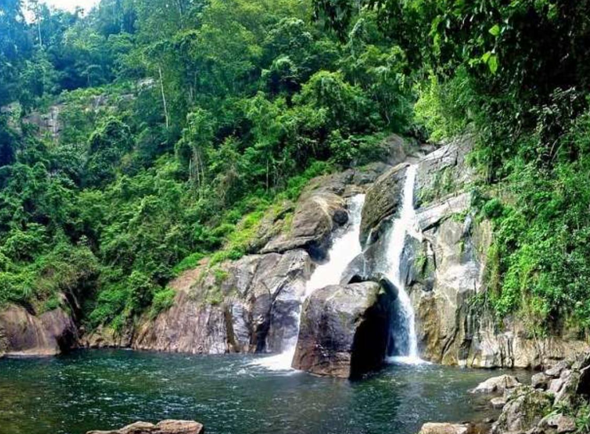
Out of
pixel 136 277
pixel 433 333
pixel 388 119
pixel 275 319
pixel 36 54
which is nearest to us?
pixel 433 333

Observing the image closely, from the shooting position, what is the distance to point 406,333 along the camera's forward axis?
19.3 metres

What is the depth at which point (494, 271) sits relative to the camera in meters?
16.8

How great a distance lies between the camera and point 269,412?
488 inches

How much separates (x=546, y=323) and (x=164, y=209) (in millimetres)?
22484

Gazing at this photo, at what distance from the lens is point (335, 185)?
2961cm

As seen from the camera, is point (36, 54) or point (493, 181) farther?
point (36, 54)

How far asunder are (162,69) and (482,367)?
33612 mm

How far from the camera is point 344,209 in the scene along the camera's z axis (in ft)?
89.3

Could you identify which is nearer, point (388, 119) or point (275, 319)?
point (275, 319)

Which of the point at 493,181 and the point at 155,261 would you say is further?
the point at 155,261

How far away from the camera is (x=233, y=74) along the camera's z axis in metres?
38.0

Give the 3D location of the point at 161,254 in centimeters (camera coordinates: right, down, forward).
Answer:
(-766, 215, 2948)

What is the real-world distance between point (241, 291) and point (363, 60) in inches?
753

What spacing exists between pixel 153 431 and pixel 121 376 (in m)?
8.60

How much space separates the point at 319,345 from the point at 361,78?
24.3 m

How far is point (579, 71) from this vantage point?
635 cm

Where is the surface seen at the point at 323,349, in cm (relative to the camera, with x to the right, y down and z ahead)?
(94, 434, 1695)

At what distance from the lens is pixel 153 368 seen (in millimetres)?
19782

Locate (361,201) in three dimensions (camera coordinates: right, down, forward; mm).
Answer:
(3521, -832, 27600)

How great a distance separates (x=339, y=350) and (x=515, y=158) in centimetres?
801

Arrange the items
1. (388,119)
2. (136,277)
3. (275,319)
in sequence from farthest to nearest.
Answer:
1. (388,119)
2. (136,277)
3. (275,319)

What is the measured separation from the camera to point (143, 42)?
47.6m
